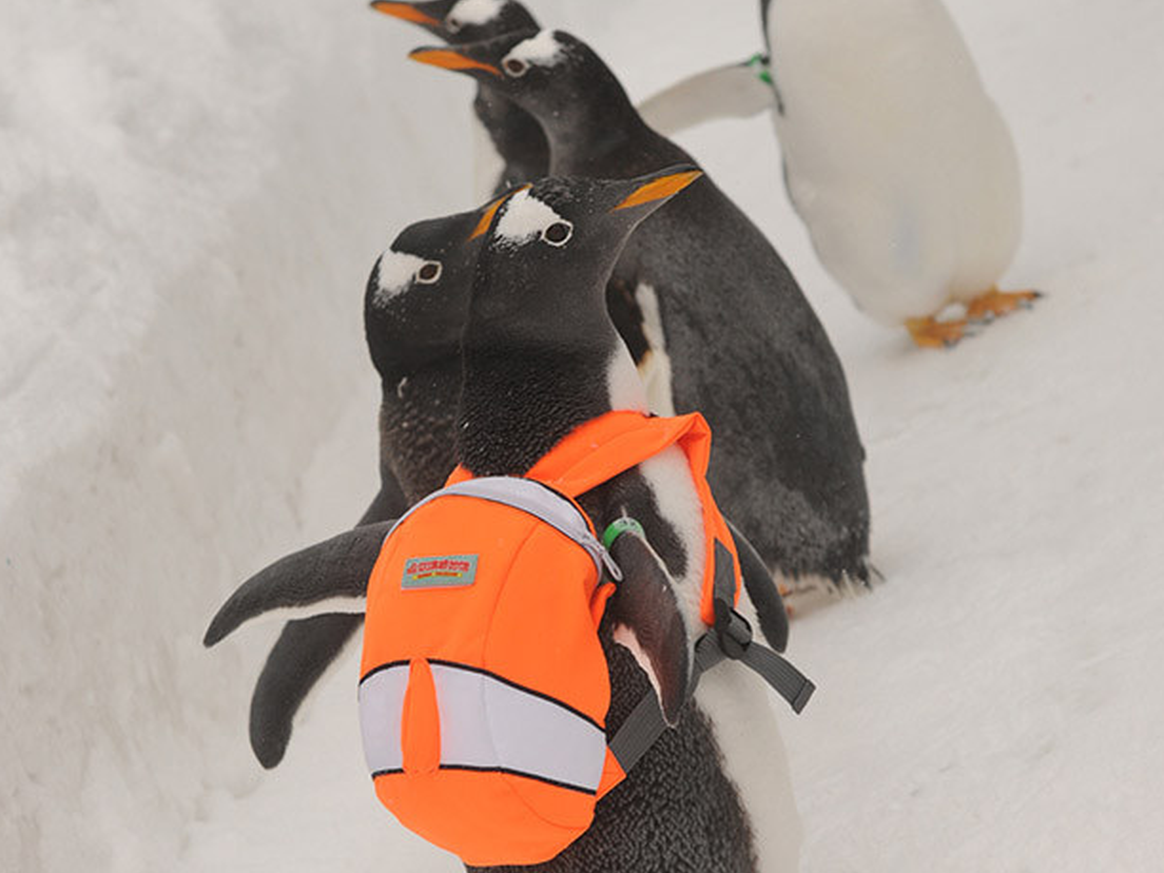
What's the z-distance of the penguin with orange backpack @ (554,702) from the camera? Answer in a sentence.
In this image, the depth of the penguin with orange backpack @ (554,702) is roughly 7.2 feet.
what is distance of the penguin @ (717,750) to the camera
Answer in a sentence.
Along the camera's viewing axis, the penguin @ (717,750) is 7.6 feet out.
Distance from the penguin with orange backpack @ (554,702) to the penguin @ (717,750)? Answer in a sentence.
The real-world distance between the penguin @ (717,750) and the penguin with orange backpack @ (554,702) is approximately 0.6 feet.
